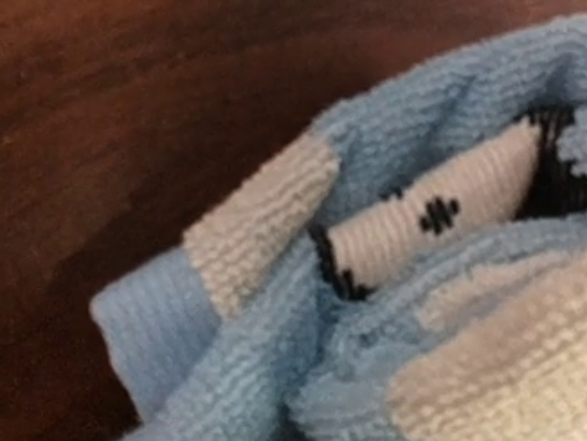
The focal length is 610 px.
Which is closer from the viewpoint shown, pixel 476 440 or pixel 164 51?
pixel 476 440

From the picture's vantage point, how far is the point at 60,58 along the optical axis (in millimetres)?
70

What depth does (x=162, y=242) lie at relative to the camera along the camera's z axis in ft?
0.27

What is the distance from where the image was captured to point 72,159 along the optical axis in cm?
7.3

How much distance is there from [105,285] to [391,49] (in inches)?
2.23

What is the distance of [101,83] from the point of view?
7.4 centimetres

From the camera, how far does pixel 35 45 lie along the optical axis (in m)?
0.07

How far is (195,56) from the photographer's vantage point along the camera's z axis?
0.258ft

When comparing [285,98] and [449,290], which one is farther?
[285,98]

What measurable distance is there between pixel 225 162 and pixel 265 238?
1.6cm

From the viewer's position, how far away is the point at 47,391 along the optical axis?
0.07m

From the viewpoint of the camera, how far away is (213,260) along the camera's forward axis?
0.07 m

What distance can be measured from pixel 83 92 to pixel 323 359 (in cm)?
4.4

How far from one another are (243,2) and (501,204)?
45 mm

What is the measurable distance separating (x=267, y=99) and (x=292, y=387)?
4.0cm

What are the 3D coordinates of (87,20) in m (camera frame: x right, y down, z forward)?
(-0.027, -0.024, 0.071)

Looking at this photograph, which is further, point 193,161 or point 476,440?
point 193,161

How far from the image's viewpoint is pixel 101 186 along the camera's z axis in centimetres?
7.6

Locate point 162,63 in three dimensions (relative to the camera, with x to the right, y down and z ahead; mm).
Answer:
(-18, -20, 77)

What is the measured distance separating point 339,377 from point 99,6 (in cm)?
5.3

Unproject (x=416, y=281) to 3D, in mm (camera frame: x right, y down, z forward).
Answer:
(14, 7, 67)
